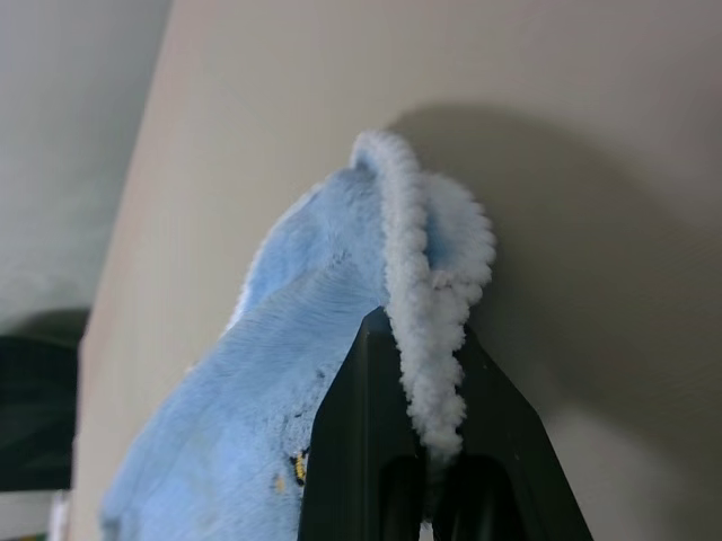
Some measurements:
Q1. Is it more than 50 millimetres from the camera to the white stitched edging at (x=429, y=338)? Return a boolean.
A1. true

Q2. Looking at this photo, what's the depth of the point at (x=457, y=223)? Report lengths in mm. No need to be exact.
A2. 85

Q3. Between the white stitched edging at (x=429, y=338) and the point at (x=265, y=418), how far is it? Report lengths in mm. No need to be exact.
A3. 86

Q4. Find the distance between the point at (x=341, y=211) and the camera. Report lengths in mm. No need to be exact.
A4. 110

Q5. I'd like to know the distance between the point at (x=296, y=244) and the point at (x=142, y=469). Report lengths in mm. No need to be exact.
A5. 141

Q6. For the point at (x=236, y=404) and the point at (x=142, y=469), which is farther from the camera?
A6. point at (x=142, y=469)

